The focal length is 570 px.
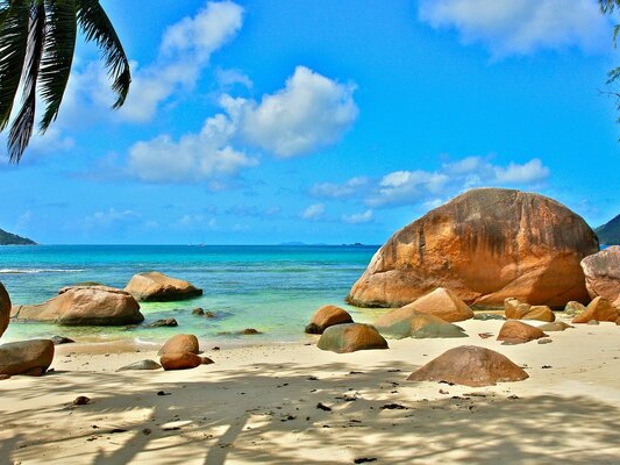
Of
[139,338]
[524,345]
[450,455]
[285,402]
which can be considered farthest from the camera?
[139,338]

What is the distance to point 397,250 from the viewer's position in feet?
58.6

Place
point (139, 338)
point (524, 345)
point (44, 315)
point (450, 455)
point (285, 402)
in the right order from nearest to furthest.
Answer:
point (450, 455)
point (285, 402)
point (524, 345)
point (139, 338)
point (44, 315)

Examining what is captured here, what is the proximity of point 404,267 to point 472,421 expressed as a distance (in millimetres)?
13147

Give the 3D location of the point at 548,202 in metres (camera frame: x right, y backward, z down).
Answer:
(7.07, -16.97, -0.88)

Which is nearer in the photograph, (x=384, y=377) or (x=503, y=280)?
(x=384, y=377)

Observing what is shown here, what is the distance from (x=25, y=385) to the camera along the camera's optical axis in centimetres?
673

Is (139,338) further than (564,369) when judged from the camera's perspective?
Yes

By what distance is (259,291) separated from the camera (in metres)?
23.7

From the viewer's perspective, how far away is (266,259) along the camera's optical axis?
206 feet

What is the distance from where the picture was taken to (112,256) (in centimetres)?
7732

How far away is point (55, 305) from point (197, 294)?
291 inches

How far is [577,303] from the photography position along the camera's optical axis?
15.6 m

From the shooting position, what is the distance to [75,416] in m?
5.18

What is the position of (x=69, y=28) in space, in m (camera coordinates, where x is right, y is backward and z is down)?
(-3.74, -8.70, -3.17)

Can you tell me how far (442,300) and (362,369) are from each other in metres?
6.61

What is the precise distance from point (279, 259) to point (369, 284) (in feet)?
149

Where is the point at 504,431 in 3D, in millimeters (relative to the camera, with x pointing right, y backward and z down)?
(1505, -4427, 1547)

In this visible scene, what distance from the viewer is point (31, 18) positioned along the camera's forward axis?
851 centimetres

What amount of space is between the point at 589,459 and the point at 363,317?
11853mm

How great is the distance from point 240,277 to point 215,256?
4403 cm

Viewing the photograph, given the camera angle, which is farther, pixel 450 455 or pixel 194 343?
pixel 194 343

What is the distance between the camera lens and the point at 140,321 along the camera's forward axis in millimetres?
15051
